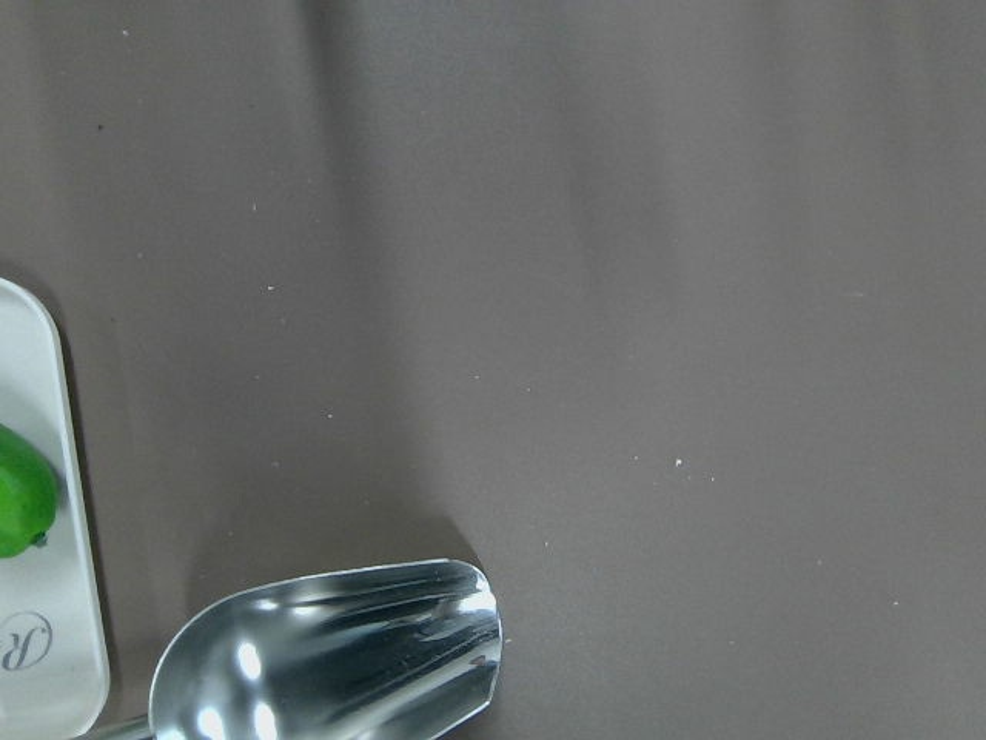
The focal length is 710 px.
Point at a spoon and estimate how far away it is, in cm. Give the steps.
Pixel: (385, 651)
Opposite edges: (165, 649), (499, 649)
Size in the image = 499 - 165 = 334 px
Actual size: about 14.2 cm
Distance = focal length * actual size / size in the image = 710 * 14.2 / 334 = 30.2 cm
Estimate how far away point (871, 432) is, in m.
0.322
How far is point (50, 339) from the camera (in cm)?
32.0
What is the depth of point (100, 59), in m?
0.319
